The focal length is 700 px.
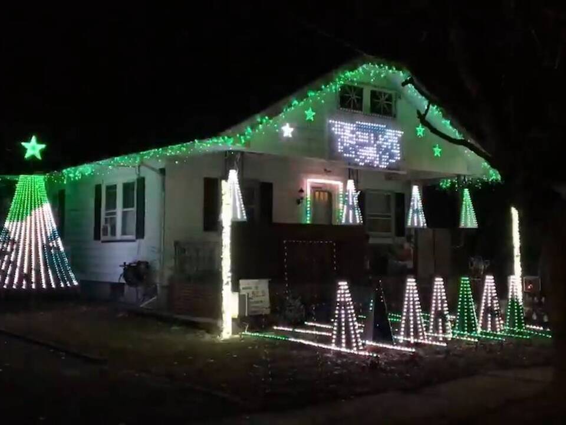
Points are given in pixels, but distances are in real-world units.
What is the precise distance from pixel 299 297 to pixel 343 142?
12.5 ft

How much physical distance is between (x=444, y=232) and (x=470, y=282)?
4276 millimetres

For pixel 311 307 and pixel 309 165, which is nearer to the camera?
pixel 311 307

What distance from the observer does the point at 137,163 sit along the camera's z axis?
52.7ft

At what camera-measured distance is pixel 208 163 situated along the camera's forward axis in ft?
55.7

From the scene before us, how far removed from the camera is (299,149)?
1502cm

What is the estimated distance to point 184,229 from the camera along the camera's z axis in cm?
1661

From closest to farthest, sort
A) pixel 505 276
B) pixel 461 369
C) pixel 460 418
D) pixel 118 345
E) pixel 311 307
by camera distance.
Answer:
pixel 460 418
pixel 461 369
pixel 118 345
pixel 311 307
pixel 505 276

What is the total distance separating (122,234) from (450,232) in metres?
8.96

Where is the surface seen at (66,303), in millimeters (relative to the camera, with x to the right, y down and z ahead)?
(-5861, 2458, 19268)

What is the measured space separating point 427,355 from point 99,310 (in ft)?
29.6

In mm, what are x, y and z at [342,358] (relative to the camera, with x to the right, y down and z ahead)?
(921, 2236, 10711)

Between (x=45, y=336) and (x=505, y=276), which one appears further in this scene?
(x=505, y=276)

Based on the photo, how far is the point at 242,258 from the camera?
15200 millimetres

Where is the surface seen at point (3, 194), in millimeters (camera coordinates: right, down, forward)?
(-8234, -532, 21039)

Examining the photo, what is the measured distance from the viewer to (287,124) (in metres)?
14.8

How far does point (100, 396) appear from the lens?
334 inches

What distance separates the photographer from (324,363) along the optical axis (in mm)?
10256

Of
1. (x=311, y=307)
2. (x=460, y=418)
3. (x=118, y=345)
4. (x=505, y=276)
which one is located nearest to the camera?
(x=460, y=418)

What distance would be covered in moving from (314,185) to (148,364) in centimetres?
961

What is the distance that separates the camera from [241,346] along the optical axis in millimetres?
11859

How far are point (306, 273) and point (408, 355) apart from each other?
5.75 meters

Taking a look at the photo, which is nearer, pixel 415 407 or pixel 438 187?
pixel 415 407
